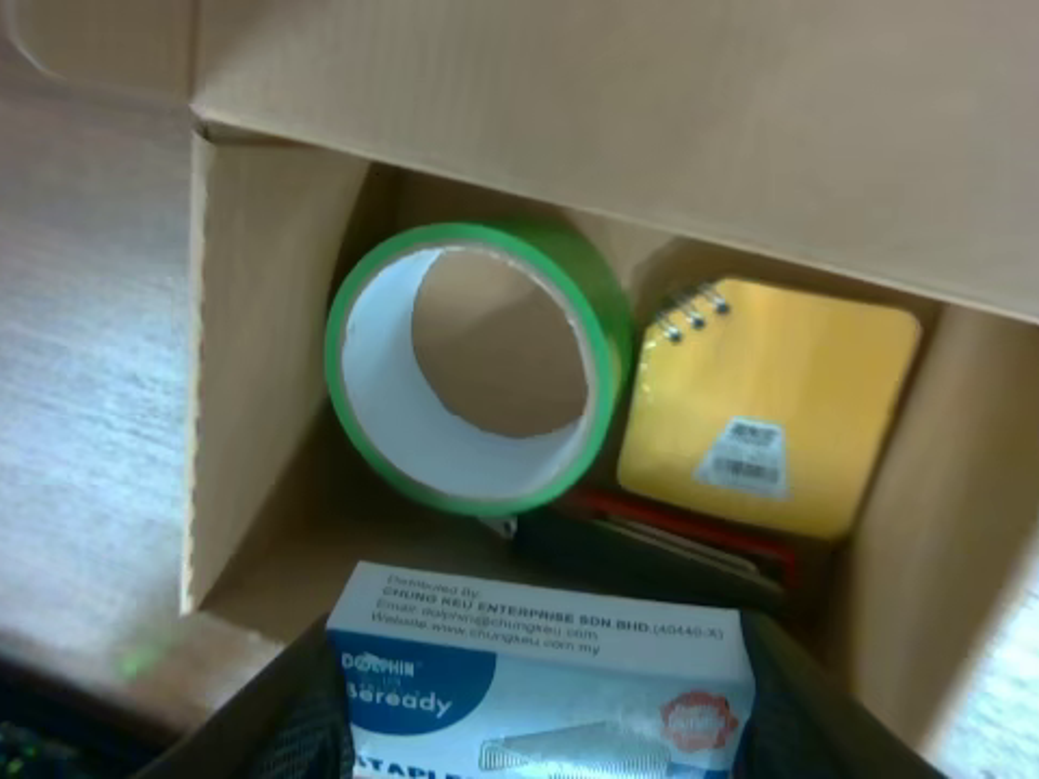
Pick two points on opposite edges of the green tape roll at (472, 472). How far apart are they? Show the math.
Actual size ≈ 9.0 cm
Edges: (478, 223), (478, 516)
Size in the image = 516 − 223 = 293 px
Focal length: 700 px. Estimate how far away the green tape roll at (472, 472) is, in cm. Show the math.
Distance = focal length × actual size / size in the image = 700 × 9.0 / 293 = 21.5 cm
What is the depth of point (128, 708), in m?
0.373
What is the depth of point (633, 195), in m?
0.131
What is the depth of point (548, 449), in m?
0.238
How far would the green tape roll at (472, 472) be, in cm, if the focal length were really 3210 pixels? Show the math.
Distance = focal length × actual size / size in the image = 3210 × 9.0 / 293 = 98.6 cm
